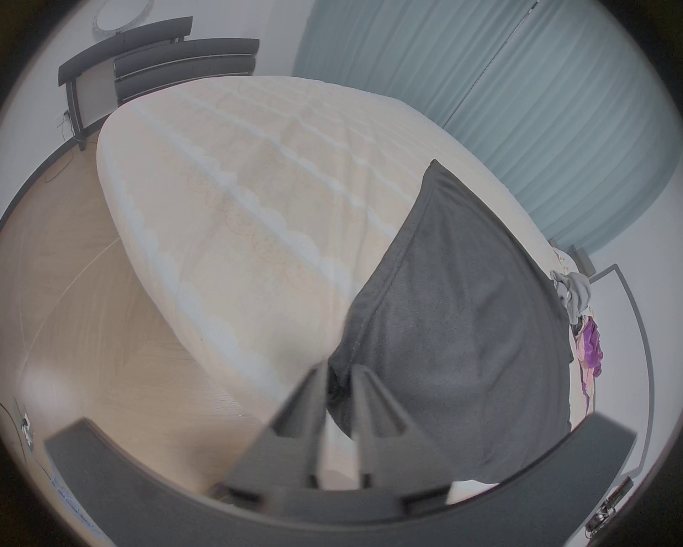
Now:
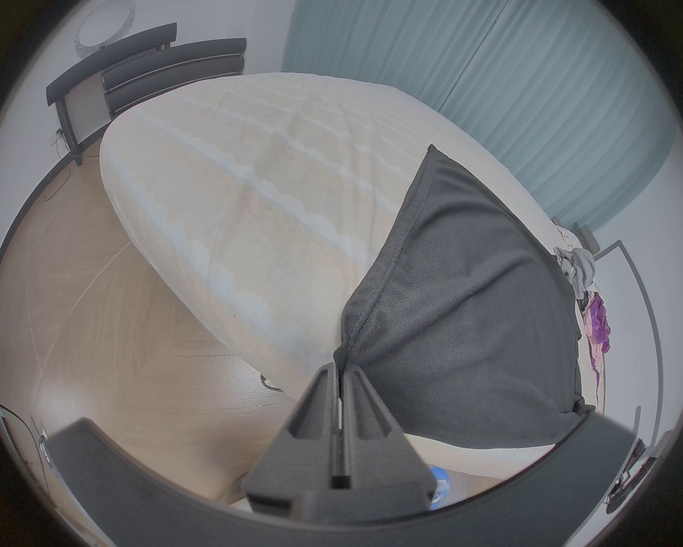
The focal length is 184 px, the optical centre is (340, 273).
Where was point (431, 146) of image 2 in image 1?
[434, 161]
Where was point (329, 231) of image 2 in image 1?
[311, 253]
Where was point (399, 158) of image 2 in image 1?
[397, 173]
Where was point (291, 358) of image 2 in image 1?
[259, 390]
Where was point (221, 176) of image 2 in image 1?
[203, 183]
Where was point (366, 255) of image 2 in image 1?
[350, 282]
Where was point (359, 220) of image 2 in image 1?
[346, 241]
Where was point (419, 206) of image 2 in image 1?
[414, 228]
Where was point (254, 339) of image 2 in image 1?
[220, 366]
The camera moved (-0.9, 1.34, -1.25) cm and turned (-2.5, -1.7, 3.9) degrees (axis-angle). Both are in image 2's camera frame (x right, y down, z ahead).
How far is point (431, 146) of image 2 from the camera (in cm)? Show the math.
Same point in image 1: (434, 161)
Lens distortion: too large to triangulate
Estimated depth ≈ 29.3 cm
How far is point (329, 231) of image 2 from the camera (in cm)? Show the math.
Same point in image 1: (311, 253)
Lens distortion: small
Corrected for the turn = (311, 253) rotated by (2.5, 1.7, -3.9) degrees = (315, 247)
Parallax in y = 247 − 231 = 16 px
Pixels from centre = 247 − 273 = -26 px
Depth = (focal length × move down − pixels from centre × move ahead) ÷ parallax = (184 × 1.34 − (-26) × (-1.25)) ÷ 16 = (246.56 − 32.5) ÷ 16 = 214.06 ÷ 16 = 13.4 cm
